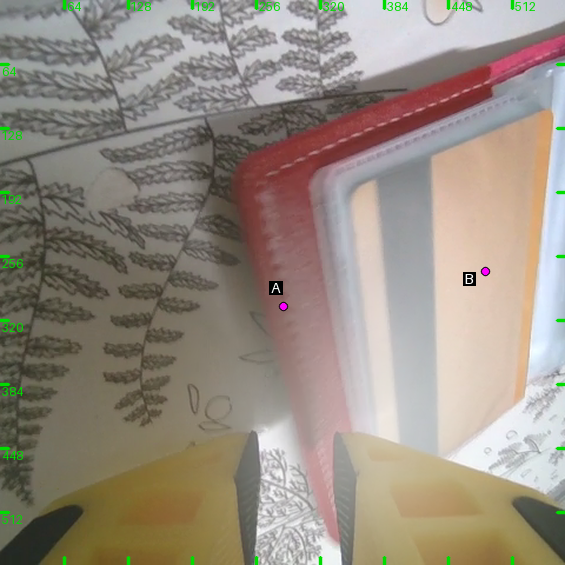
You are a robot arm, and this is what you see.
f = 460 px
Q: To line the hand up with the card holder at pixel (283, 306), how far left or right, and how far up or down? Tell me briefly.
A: Approximately 0.3 cm to the left and 3.2 cm up.
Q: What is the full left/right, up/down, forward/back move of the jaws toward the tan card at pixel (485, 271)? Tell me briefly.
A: 4.4 cm to the right, 2.8 cm up and 2.9 cm forward in the gripper frame.
